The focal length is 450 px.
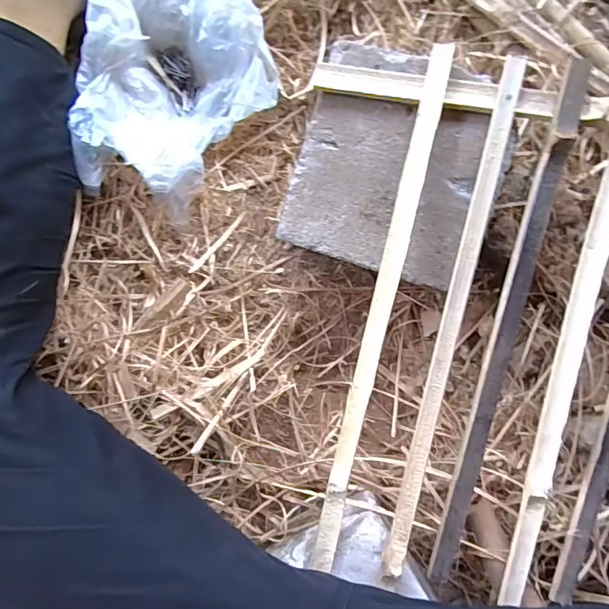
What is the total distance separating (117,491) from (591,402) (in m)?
0.477

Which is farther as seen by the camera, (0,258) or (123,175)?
(123,175)

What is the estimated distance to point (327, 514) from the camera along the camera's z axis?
44.6cm

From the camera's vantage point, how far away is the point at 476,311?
517 mm

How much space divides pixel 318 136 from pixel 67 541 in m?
0.410

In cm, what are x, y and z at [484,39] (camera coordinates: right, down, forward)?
(19.5, -28.7, 48.7)

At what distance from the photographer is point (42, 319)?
42.6 cm

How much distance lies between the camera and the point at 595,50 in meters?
0.459

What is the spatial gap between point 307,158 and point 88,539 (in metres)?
0.382

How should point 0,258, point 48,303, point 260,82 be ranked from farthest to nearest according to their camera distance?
1. point 260,82
2. point 48,303
3. point 0,258

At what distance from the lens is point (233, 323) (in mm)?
544

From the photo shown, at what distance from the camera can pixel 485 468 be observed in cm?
50.1

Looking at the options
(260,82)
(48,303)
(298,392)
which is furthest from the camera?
(298,392)

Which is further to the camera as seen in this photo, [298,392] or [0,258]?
[298,392]

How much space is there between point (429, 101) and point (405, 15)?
0.495 ft

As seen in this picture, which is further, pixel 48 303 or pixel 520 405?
pixel 520 405

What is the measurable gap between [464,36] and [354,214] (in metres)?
0.242

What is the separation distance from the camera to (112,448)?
37.5 cm

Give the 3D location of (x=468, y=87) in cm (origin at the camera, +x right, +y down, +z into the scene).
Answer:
(15.2, -20.1, 41.8)

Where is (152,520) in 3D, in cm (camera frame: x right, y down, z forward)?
(-11.9, 17.0, 35.4)

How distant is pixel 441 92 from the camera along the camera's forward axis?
0.414m

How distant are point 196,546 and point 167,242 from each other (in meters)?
0.331

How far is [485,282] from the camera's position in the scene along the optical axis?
0.510 meters
